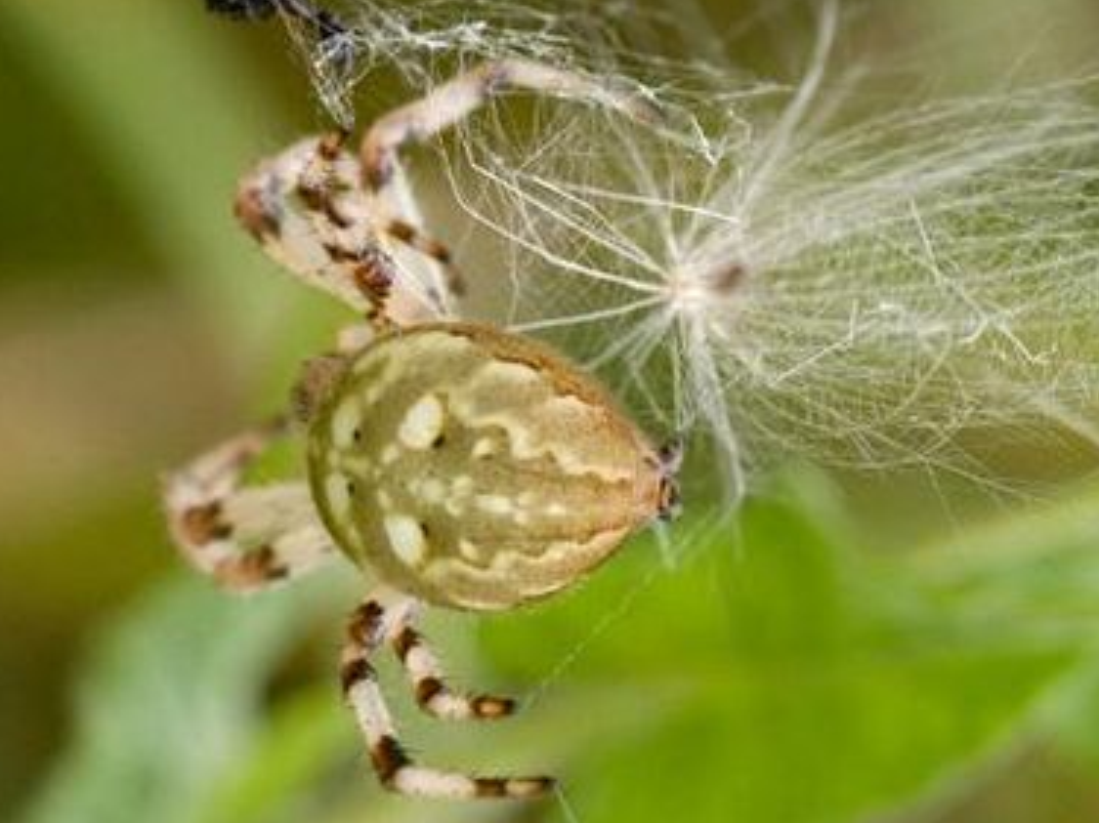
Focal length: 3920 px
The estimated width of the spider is 12mm.
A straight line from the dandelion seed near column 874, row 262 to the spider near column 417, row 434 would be 13mm long.
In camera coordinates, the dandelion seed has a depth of 98mm.
